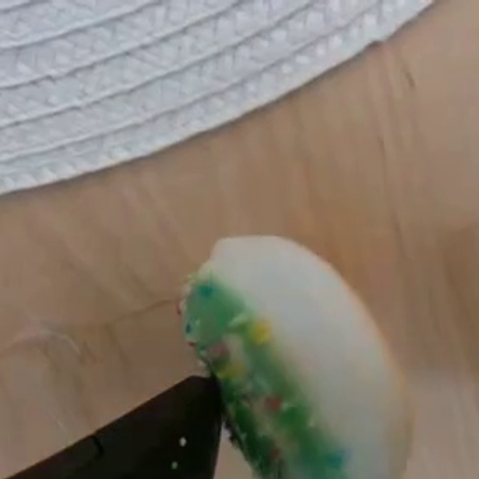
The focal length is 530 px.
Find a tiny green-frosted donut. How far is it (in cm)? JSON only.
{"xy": [279, 328], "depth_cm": 8.9}
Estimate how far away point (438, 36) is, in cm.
9.5
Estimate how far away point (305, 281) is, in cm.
9.3
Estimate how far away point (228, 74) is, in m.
0.093
